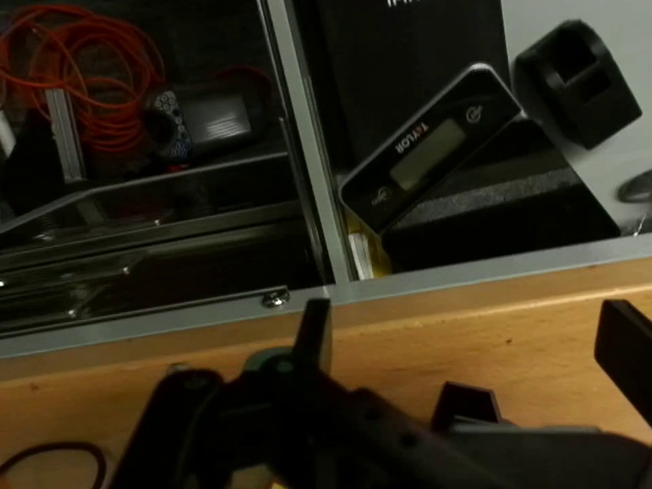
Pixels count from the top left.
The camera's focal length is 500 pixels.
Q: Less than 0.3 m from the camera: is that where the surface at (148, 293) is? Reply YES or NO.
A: NO.
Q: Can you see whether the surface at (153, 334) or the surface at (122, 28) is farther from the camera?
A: surface at (122, 28)
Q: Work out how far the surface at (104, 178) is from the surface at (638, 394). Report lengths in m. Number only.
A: 1.331
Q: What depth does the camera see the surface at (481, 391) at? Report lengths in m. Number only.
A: 0.307
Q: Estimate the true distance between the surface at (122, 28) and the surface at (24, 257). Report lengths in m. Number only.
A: 0.778
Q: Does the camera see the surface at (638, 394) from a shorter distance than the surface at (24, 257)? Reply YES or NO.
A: YES.
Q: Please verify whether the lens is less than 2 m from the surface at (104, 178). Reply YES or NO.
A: YES.
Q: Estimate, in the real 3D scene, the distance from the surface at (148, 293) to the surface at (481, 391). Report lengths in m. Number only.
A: 0.295
